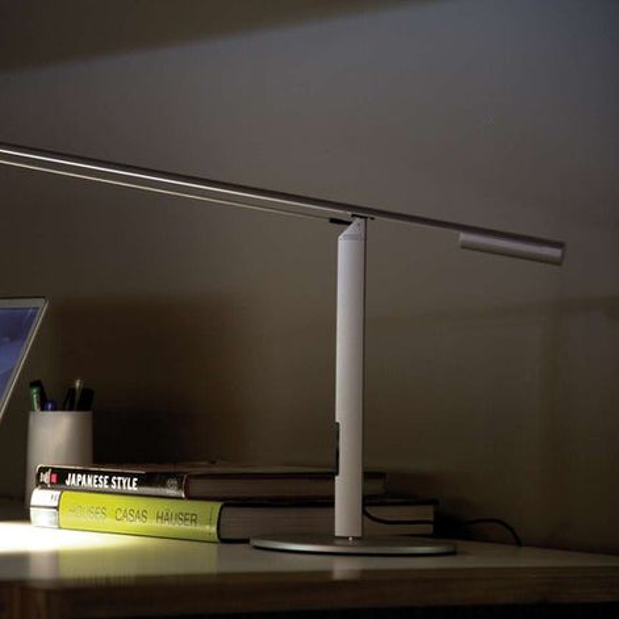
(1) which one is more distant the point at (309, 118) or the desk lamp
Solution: The point at (309, 118).
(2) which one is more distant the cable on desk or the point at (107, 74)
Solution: The point at (107, 74).
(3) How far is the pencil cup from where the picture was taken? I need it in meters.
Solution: Roughly 2.87 metres.
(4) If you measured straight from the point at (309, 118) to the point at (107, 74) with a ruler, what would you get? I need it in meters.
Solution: Roughly 0.37 metres.
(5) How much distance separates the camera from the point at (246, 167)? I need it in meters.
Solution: Roughly 2.90 metres.
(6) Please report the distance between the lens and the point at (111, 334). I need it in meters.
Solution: Roughly 3.07 metres.
